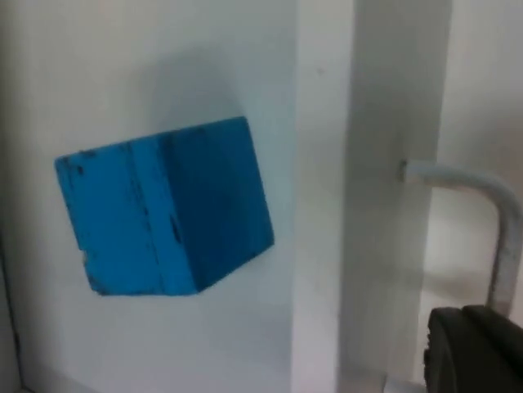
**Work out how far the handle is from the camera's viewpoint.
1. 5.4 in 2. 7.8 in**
1

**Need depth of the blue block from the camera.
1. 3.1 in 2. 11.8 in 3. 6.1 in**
3

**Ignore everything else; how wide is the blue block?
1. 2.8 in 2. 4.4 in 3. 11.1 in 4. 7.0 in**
1

